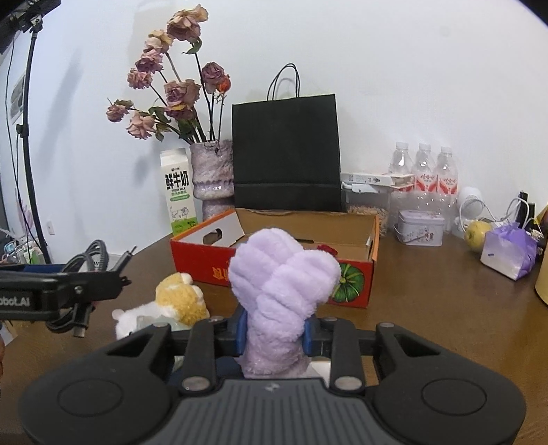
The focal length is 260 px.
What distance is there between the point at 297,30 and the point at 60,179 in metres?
1.276

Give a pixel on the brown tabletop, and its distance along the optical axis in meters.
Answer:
(429, 295), 0.322 meters

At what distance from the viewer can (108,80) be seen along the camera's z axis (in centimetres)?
76.4

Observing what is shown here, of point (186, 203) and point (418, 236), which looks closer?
point (418, 236)

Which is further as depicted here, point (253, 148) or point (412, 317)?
point (253, 148)

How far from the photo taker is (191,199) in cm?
64.1

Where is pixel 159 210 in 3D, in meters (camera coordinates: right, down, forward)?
(-0.401, -0.048, 0.851)

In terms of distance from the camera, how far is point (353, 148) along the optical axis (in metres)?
0.627

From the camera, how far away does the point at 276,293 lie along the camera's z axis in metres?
0.110

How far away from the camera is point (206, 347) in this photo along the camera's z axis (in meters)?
0.071

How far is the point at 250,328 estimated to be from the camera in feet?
0.352

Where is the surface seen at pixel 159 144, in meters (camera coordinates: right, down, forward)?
(-0.378, -0.267, 0.780)

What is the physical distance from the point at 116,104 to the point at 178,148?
240mm

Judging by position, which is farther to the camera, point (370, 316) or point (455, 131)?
point (455, 131)

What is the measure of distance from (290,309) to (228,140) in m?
0.578

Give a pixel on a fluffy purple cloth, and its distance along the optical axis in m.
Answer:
(280,291), 0.110 m

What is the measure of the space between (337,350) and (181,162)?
62.7 cm

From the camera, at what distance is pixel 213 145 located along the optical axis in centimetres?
59.6

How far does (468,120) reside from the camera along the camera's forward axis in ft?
1.640
